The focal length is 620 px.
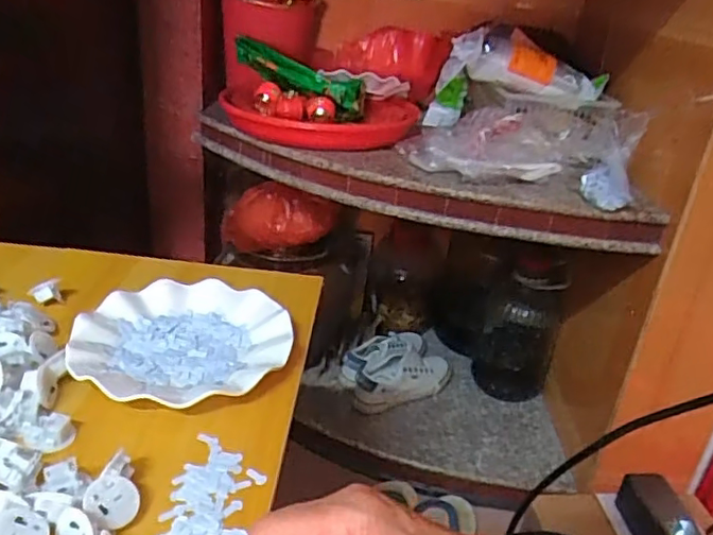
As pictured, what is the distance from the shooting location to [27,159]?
1.204 meters

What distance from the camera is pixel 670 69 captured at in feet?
3.099

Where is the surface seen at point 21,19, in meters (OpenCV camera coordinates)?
(-0.562, -0.416, 1.040)

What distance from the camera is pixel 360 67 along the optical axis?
1219 mm

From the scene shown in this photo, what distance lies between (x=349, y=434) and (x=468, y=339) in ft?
1.418

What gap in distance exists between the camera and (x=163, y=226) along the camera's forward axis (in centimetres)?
139.0

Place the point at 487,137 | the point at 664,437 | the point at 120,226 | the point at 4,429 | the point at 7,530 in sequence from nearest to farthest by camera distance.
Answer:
the point at 7,530
the point at 4,429
the point at 487,137
the point at 664,437
the point at 120,226

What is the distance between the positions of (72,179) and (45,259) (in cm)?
62.1

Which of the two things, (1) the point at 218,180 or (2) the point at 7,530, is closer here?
(2) the point at 7,530

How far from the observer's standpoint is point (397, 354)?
130.9 cm

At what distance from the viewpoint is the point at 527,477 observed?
1126 millimetres

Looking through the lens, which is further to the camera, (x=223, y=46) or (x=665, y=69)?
(x=223, y=46)

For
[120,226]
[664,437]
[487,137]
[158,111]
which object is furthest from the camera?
[120,226]

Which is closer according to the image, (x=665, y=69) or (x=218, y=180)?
(x=665, y=69)

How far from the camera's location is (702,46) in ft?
3.017

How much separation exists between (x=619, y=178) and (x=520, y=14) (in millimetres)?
576

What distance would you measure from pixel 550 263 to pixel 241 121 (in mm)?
662

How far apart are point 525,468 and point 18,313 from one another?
917 mm

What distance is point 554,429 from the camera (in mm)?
1254

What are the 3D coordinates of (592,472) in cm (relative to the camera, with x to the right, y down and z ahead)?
(40.0, 34.8, 105.0)

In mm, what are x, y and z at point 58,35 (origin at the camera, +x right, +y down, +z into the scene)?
(-506, -394, 1053)

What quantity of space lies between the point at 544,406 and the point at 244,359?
0.926 meters

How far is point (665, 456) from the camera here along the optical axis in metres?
1.028
